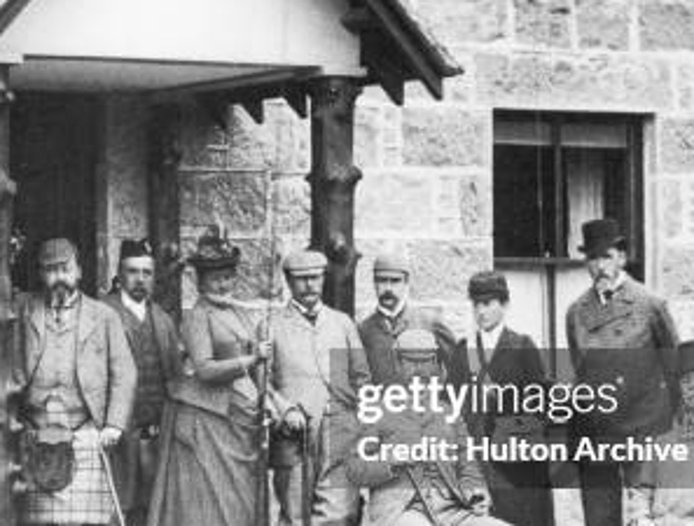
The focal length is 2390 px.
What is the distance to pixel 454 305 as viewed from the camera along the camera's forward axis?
44.1 ft

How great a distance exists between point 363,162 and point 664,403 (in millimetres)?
2497

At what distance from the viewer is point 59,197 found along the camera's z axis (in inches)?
491

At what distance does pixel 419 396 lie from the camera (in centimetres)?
1091

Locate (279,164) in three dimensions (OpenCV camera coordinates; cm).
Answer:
(-37, -53, 1298)

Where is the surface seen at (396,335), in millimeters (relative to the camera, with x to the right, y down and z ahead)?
(235, 348, 11516)

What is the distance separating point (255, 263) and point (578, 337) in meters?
1.97

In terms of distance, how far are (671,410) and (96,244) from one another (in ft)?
10.3

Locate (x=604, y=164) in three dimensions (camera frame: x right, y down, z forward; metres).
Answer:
(1.50, -0.58, 14.14)

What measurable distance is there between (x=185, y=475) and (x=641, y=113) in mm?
4178

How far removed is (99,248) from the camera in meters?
12.5

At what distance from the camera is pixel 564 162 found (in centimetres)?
1400

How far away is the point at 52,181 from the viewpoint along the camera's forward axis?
40.9ft

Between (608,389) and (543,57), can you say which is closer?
(608,389)

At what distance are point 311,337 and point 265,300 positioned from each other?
1.69 meters

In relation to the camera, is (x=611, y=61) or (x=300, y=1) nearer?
(x=300, y=1)

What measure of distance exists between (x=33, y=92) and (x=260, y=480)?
251 centimetres

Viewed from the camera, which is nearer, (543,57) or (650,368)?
(650,368)

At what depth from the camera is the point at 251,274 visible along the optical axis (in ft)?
42.3

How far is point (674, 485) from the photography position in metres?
10.6

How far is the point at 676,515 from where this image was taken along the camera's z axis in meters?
10.5
